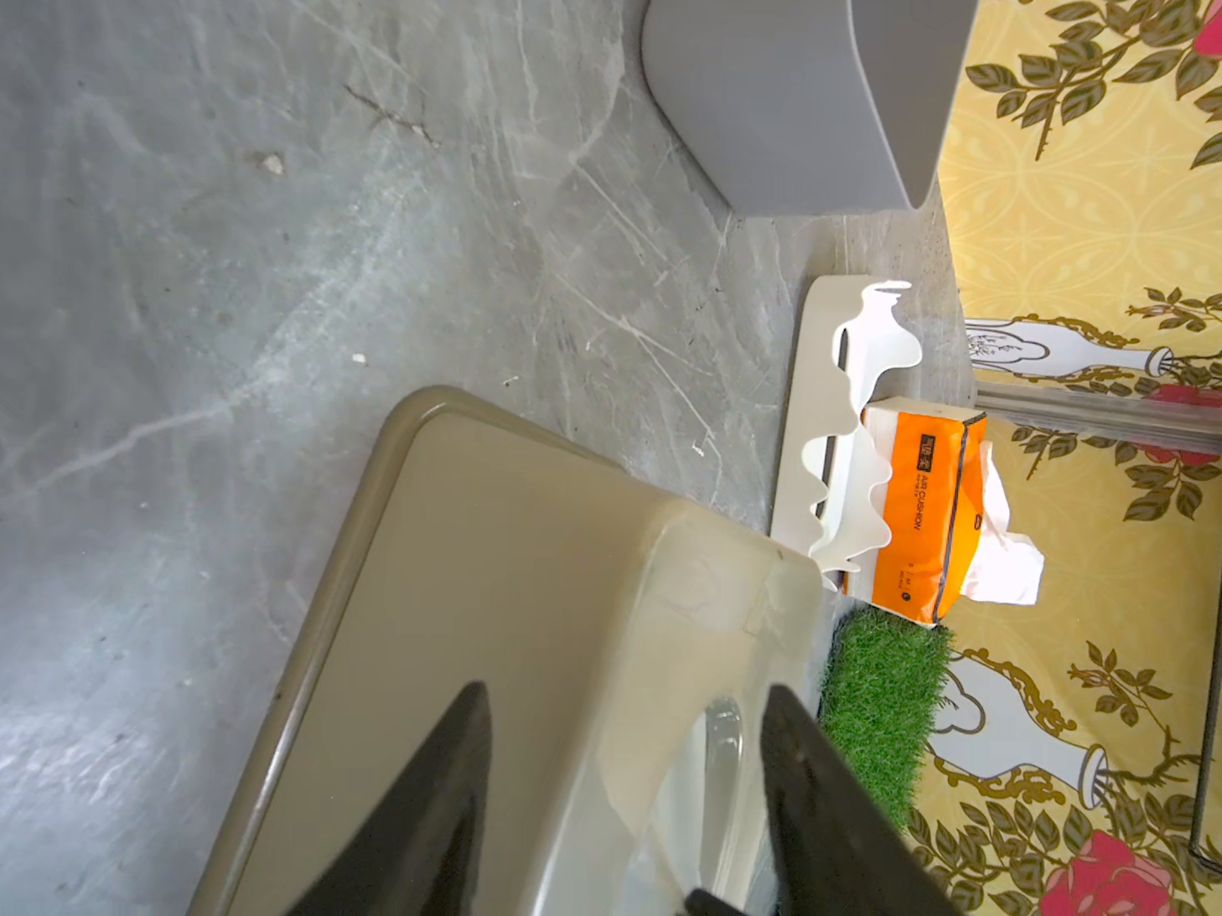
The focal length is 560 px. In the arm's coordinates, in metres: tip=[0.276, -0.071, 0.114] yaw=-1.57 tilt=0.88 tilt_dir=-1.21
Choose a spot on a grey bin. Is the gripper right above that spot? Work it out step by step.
Grey bin: pixel (807, 30)
Where the gripper would land: (351, 538)
Error right in the picture ≈ 0.125 m
Error up in the picture ≈ 0.141 m
Picture right, in the arm's axes = (cos(yaw), sin(yaw)) = (cos(-1.57), sin(-1.57)) = (0.001, -1.000)
Picture up, in the arm's axes = (-sin(yaw), cos(yaw)) = (1.000, 0.001)
Move = error right × picture right + error up × picture up = 0.125 × (0.001, -1.000) + 0.141 × (1.000, 0.001) = (0.141, -0.125) m
Target = tip + move = (0.276, -0.071) + (0.141, -0.125) = (0.417, -0.196) m
Length of the move = √(0.141² + (-0.125)²) = 0.188 m
Lined up (within 0.02 m)? 0.188 ≥ 0.02, so no
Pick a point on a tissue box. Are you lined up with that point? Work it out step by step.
Tissue box: pixel (929, 502)
Where the gripper would land: (351, 538)
Error right in the picture ≈ 0.406 m
Error up in the picture ≈ -0.090 m (measured in the arm's xy plane; from this camera angle, the point appears above the landing spot)
Picture right, in the arm's axes = (cos(yaw), sin(yaw)) = (cos(-1.57), sin(-1.57)) = (0.001, -1.000)
Picture up, in the arm's axes = (-sin(yaw), cos(yaw)) = (1.000, 0.001)
Move = error right × picture right + error up × picture up = 0.406 × (0.001, -1.000) + (-0.090) × (1.000, 0.001) = (-0.090, -0.406) m
Target = tip + move = (0.276, -0.071) + (-0.090, -0.406) = (0.186, -0.477) m
Length of the move = √((-0.090)² + (-0.406)²) = 0.416 m
Lined up (within 0.02 m)? 0.416 ≥ 0.02, so no
